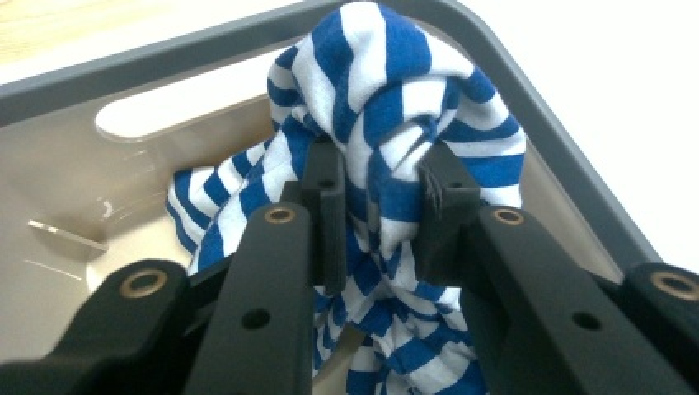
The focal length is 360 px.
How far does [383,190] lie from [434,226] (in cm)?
1.6

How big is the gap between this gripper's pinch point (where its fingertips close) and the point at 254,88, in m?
0.073

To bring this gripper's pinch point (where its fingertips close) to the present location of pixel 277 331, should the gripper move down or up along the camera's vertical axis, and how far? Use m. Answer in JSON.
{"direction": "down", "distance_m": 0.024}

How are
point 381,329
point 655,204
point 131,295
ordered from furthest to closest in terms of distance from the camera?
point 655,204 → point 381,329 → point 131,295

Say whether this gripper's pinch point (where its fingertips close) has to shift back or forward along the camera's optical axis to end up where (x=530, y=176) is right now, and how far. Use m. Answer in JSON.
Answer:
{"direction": "forward", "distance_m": 0.025}

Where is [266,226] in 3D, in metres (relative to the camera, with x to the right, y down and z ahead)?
(-0.017, 0.006, 0.074)

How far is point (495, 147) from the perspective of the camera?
100 millimetres

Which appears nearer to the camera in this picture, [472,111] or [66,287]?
[472,111]

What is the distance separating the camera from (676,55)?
0.258 m

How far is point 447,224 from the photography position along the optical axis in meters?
0.084

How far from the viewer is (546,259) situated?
0.217ft

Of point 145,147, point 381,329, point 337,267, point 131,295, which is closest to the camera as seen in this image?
point 131,295

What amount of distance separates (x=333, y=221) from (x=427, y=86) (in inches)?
1.61

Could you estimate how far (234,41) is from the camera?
118 millimetres

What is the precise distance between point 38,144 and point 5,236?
3.9 cm

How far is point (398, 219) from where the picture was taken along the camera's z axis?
0.307 feet

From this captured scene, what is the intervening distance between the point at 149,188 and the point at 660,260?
0.641 feet

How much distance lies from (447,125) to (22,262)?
0.161 meters

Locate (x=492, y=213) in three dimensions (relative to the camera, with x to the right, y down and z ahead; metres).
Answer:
(0.032, 0.003, 0.080)

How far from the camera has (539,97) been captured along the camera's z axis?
119 millimetres

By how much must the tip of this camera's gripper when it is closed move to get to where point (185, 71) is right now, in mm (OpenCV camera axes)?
(-59, -37, 10)

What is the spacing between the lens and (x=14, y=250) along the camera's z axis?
13.1 cm

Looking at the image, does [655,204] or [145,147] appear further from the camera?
[655,204]

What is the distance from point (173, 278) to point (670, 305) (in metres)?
0.083

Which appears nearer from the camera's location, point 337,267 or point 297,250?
point 297,250

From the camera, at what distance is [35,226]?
13.6 cm

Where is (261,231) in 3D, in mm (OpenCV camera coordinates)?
(-18, 7, 72)
